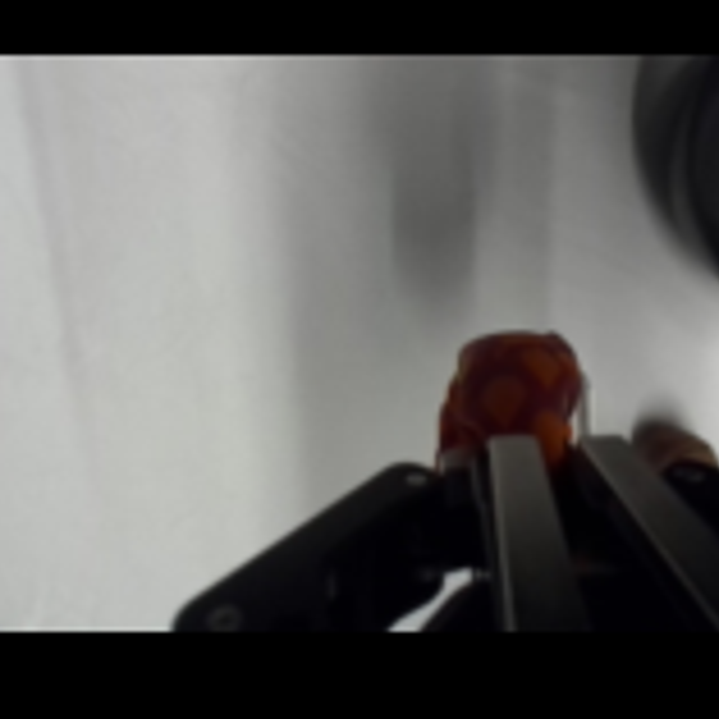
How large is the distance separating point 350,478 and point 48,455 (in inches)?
7.16

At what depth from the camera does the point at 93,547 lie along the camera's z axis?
0.365m

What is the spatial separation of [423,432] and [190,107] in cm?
22.3

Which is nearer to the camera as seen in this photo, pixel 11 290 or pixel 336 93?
pixel 336 93

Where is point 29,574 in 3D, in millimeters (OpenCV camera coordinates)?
(-207, 136, 371)

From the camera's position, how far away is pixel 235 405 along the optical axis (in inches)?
13.32

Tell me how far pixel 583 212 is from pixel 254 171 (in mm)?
184

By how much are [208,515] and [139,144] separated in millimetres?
220

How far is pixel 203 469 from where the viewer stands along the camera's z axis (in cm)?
34.9

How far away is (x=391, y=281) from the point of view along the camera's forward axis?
1.038ft

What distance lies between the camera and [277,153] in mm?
302

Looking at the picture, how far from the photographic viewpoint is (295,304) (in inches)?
12.67

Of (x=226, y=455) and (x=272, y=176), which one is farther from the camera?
(x=226, y=455)

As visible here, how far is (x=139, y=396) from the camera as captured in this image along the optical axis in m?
0.339

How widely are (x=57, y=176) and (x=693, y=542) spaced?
337mm

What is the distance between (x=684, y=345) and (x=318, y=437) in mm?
228

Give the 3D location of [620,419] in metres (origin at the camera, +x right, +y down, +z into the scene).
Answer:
(0.161, 0.037, 0.330)

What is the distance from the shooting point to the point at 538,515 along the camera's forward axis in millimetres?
90

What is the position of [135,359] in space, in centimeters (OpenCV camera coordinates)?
(-12.9, 0.0, 33.4)

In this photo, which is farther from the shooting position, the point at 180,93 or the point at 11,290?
the point at 11,290

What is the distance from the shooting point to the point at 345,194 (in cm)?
30.6
